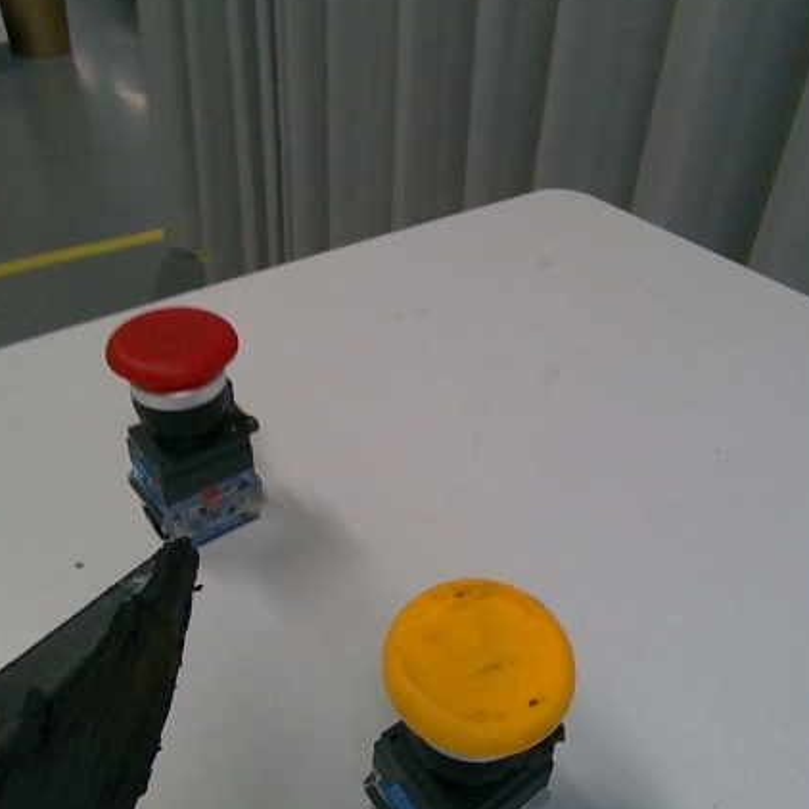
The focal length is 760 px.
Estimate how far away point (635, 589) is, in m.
0.27
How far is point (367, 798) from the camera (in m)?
0.20
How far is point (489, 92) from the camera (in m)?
0.90
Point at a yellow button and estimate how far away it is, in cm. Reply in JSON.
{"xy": [478, 662], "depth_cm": 15.1}
